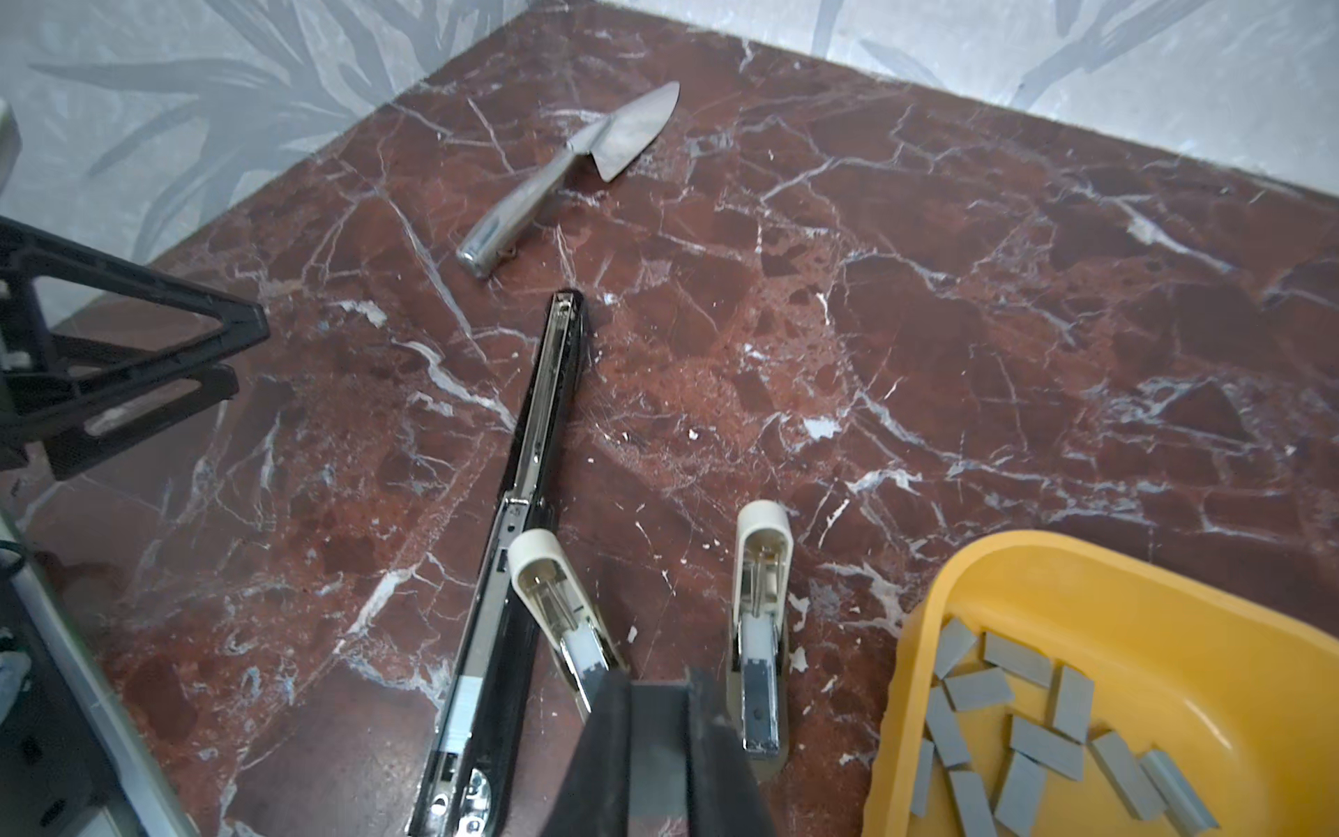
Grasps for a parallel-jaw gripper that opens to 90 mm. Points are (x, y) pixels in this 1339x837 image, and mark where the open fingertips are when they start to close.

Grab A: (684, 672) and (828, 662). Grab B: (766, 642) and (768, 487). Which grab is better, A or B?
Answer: B

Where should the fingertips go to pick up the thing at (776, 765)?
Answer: [[688, 559], [830, 566]]

